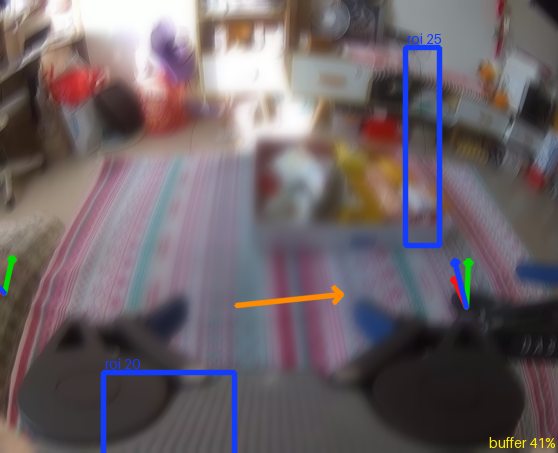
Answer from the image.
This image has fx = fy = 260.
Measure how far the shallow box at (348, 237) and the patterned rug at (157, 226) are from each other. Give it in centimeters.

23.8 cm

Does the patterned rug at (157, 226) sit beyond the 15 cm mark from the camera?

Yep

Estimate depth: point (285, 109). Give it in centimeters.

117.9 cm

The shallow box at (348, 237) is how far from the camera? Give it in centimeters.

27.8 cm

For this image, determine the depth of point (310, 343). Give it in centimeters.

22.8 cm

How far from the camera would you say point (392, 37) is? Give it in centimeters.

95.4 cm

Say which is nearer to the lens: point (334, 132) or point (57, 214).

Point (57, 214)

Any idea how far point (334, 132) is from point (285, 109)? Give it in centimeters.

27.3 cm

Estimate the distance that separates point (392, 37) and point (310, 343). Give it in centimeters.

150.5 cm

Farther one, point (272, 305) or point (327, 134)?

Point (327, 134)

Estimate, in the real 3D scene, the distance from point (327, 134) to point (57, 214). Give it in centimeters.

130.5 cm

